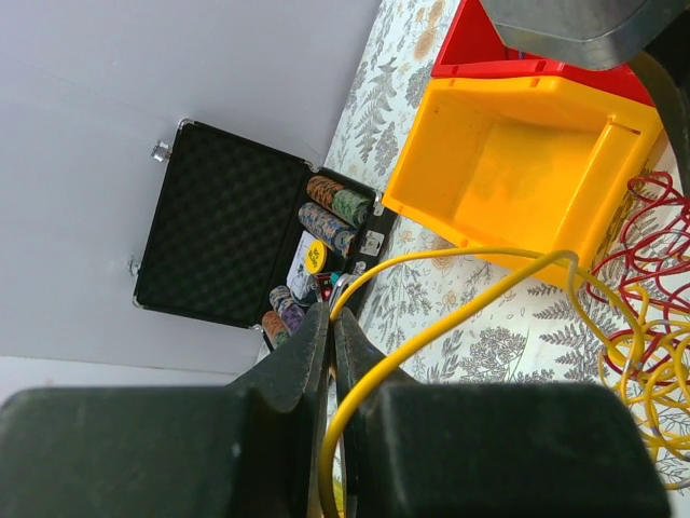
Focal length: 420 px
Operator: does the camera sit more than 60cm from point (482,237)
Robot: No
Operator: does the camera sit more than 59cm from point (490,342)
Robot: No
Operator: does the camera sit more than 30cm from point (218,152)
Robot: Yes
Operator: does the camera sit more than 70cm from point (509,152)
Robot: No
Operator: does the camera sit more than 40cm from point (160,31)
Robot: Yes
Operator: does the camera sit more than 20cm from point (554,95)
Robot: Yes
